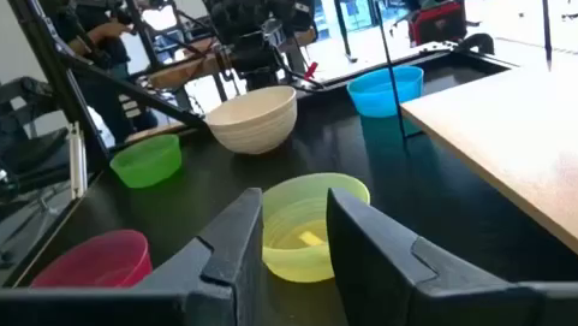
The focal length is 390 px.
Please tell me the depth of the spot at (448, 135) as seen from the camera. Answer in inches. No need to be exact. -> 15in
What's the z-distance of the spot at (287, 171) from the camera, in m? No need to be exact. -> 0.58m
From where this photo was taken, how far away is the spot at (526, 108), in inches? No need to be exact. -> 15in
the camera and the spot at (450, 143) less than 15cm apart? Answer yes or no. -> no
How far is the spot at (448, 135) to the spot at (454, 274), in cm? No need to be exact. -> 35cm
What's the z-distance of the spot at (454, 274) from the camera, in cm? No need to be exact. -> 7cm
